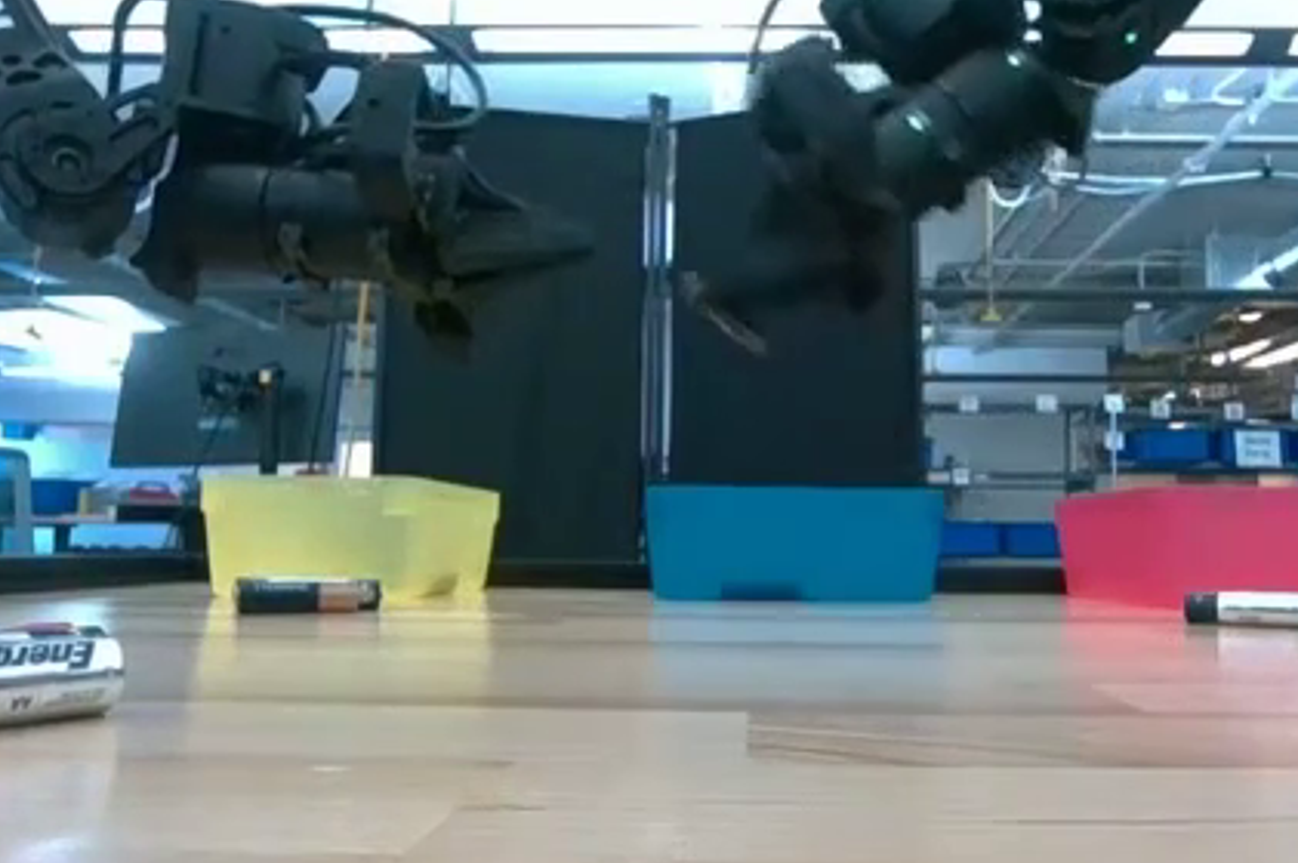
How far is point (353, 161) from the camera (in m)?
0.42
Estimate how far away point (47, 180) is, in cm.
43.8
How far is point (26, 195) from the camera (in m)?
0.44
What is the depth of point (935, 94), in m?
0.49
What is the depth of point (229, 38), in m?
0.49
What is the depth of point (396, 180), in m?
0.43
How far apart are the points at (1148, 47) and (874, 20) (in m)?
0.14
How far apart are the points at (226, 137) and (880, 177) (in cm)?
32.8
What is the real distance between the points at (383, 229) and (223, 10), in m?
0.14
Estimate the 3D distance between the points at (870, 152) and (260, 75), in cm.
30.8
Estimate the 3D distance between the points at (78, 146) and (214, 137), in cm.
7.1
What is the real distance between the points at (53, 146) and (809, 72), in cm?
33.1
